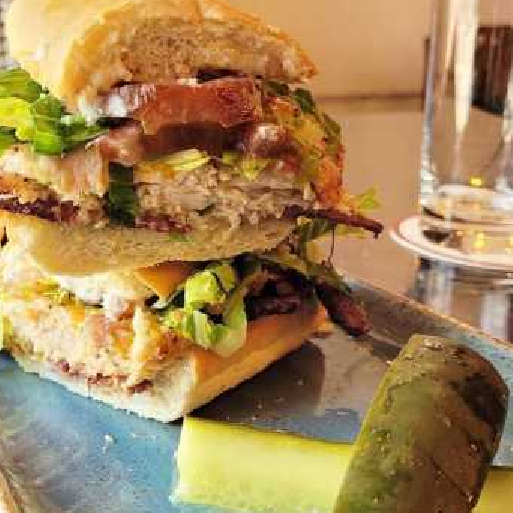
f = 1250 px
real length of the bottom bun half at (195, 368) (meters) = 0.111
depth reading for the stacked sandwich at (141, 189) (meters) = 0.442
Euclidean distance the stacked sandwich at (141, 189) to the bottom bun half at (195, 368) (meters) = 0.066
